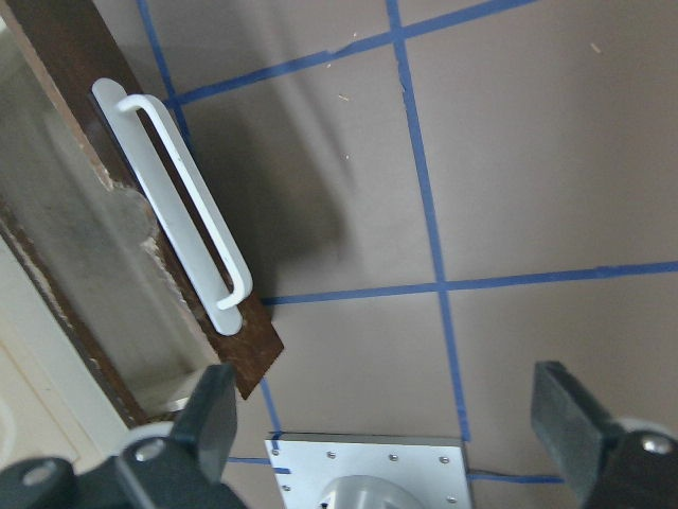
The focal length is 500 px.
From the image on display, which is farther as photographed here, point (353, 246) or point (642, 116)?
point (353, 246)

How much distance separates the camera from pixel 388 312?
520 mm

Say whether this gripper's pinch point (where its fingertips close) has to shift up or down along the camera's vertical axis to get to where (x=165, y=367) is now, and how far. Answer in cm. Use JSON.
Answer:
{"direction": "down", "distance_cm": 5.6}

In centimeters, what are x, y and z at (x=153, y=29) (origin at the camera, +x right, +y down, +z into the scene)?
(-18.9, -21.7, 48.1)

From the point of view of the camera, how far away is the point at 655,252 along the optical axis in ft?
1.367

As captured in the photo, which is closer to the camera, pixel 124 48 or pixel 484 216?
pixel 484 216

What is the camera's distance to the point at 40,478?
9.1 centimetres

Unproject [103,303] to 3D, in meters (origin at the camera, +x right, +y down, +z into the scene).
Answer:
(-0.190, 0.040, 0.384)

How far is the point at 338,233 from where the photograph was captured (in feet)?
1.650

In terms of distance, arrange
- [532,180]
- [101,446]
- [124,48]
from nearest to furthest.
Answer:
[101,446], [532,180], [124,48]

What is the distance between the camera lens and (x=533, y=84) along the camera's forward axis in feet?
1.298

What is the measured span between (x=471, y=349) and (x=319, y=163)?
0.242m

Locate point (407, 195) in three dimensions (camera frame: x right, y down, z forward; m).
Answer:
(0.056, -0.053, 0.465)

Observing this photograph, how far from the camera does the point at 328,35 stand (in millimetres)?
431

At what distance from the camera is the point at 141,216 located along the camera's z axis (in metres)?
0.359

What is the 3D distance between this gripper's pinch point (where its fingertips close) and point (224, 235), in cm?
22.7

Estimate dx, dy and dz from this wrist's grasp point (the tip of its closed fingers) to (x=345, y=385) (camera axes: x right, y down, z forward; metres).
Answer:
(-0.014, 0.115, 0.416)

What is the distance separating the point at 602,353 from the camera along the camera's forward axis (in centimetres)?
46.4

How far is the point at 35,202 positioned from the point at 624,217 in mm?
466

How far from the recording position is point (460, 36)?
1.310 ft

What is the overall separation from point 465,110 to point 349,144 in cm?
10.9

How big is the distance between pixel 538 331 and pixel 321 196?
0.248 m

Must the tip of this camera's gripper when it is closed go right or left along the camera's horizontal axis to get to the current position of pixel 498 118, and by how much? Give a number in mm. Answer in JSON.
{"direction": "right", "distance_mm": 114}

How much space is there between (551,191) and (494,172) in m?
0.050

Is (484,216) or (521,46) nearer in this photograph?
(521,46)

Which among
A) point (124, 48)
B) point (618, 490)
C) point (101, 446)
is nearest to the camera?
point (618, 490)

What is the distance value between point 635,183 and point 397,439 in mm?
367
